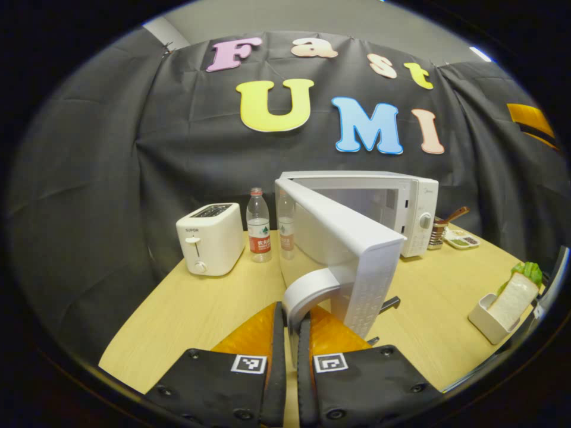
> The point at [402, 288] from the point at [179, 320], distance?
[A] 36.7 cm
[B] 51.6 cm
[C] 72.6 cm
[B] 51.6 cm
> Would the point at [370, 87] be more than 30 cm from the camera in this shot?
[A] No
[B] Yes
[B] Yes
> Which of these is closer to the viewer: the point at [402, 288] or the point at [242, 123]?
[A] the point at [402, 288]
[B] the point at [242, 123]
[A] the point at [402, 288]
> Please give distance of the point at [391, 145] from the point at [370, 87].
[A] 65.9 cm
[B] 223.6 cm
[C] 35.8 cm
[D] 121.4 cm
[C] 35.8 cm
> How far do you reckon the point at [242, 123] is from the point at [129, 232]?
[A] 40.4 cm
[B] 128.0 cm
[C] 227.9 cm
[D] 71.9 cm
[D] 71.9 cm
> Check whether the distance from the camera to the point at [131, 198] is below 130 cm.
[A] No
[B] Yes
[B] Yes
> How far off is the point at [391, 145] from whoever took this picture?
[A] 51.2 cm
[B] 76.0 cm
[B] 76.0 cm
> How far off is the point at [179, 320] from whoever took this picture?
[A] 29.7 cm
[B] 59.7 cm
[A] 29.7 cm
